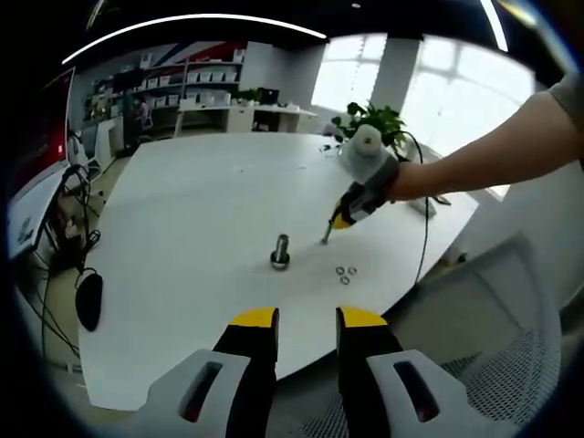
- From where this photo was taken, how far away is point (467, 182)? Answer in mm. A rough figure will do. Digits only.
= 198
- I need to know: is point (382, 176) nearer the camera than point (332, 232) is?
= Yes.
- distance camera point (214, 187)
Answer in mm. A rough figure will do. Digits only.
= 518
- please estimate depth for point (328, 115)
Answer in mm. A rough figure will do. Digits only.
= 3969
- In the actual world, point (328, 115) is how far from point (305, 380)? Answer in mm. A rough figure will do. Digits only.
= 4673
- Depth-wise, point (305, 380) or point (422, 112): which comes first?
= point (305, 380)
- In the actual world, point (332, 232) is how far from point (467, 182)? Answer in mm. A rough figure will do. Digits only.
= 323
